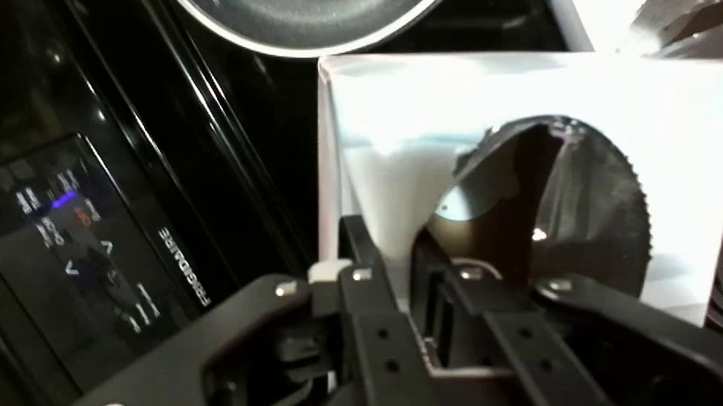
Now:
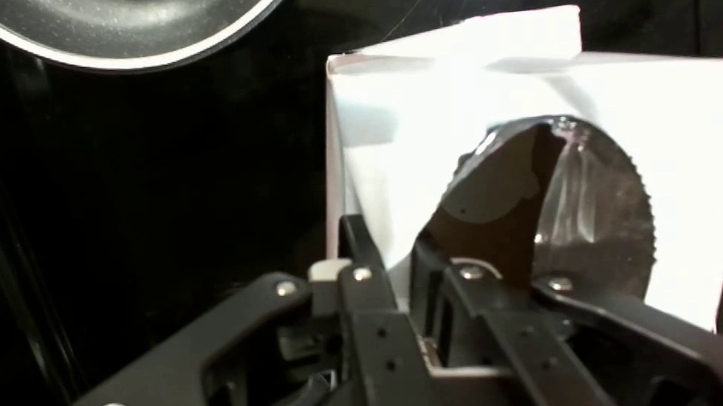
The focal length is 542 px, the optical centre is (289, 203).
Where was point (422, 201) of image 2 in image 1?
moved
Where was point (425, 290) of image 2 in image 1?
on the gripper
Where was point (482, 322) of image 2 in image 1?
on the gripper
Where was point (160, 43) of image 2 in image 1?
[376, 19]
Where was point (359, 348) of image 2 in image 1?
on the gripper
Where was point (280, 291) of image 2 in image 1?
on the gripper
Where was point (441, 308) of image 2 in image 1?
on the gripper
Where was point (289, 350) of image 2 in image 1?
on the gripper
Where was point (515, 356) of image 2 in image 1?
on the gripper
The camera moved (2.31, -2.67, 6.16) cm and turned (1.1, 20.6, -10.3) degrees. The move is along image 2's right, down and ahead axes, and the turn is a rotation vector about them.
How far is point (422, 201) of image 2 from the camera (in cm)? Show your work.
Match in image 1: it moved, so can't triangulate
Depth ≈ 15.3 cm
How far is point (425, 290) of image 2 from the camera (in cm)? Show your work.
Match in image 1: it moves with the camera, so can't triangulate
Depth ≈ 13.9 cm
